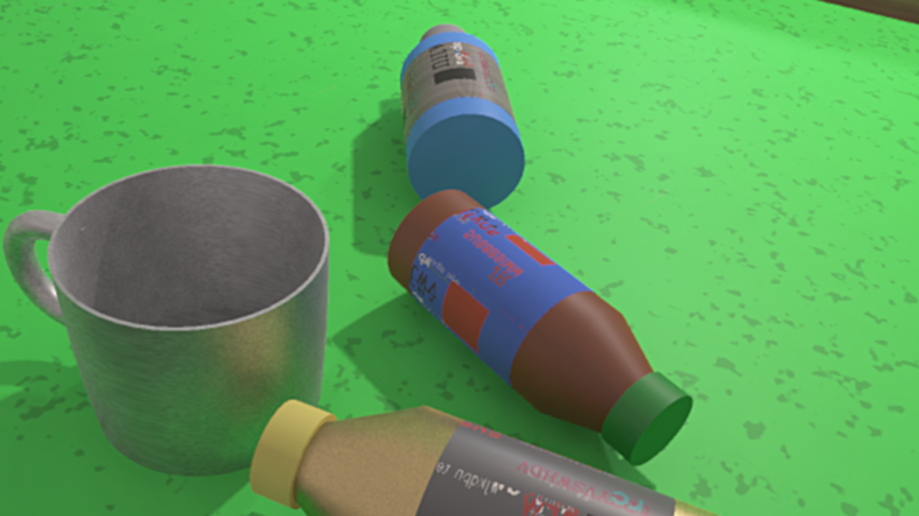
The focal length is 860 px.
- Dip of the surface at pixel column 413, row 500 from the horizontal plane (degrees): 33 degrees
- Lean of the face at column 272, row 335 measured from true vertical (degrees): 0 degrees
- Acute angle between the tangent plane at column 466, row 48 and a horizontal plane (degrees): 8 degrees
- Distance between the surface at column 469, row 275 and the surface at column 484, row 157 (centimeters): 9.4 cm
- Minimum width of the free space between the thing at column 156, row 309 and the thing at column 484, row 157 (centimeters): 9.4 cm
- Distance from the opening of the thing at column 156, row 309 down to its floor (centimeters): 6.4 cm
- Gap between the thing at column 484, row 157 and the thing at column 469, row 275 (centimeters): 3.7 cm
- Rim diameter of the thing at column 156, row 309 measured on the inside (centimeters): 8.2 cm
